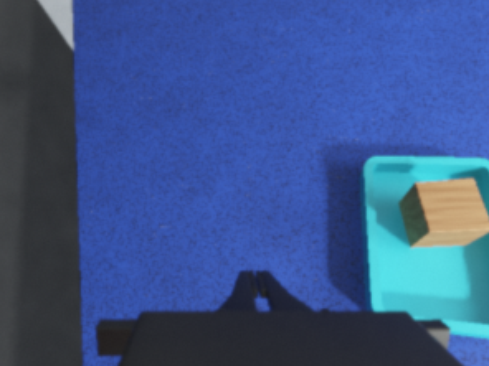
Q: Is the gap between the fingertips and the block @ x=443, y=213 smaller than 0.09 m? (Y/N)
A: N
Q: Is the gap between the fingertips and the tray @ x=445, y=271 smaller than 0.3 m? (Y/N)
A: Y
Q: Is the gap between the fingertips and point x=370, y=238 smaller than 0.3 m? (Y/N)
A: Y
